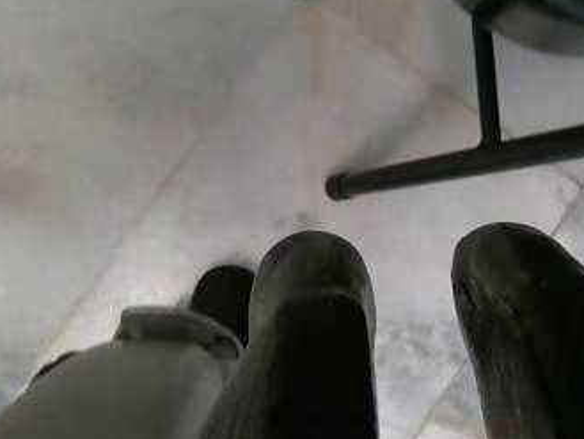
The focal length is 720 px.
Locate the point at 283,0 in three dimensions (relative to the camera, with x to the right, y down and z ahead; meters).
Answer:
(-0.008, -0.196, 0.650)

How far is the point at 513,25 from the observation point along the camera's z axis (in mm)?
261

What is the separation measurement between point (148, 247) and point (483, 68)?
0.332 metres

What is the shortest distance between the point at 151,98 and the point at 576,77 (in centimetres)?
40.6

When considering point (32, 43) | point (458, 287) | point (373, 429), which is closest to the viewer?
point (373, 429)

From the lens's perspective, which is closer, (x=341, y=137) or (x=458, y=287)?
(x=458, y=287)

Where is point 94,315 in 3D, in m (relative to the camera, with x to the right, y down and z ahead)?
(-0.177, 0.087, 0.655)

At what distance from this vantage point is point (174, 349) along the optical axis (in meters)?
0.285

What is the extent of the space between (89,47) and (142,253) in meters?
0.188

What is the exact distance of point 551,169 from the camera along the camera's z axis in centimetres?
69.3

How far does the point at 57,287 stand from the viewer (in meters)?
0.652

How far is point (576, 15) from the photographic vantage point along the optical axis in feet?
0.819

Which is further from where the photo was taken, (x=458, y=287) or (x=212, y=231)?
(x=212, y=231)

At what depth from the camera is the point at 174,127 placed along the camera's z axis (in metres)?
0.646

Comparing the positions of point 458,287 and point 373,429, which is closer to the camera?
point 373,429

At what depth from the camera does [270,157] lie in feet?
2.162

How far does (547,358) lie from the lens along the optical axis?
0.068m

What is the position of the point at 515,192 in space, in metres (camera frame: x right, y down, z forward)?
(0.216, -0.025, 0.686)

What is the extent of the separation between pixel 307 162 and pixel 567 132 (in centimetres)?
29.0

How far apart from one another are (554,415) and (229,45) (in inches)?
24.16

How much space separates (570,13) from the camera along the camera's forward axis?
24.9 centimetres

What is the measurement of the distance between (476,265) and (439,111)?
59.8cm

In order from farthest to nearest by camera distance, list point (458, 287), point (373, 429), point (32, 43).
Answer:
point (32, 43) → point (458, 287) → point (373, 429)
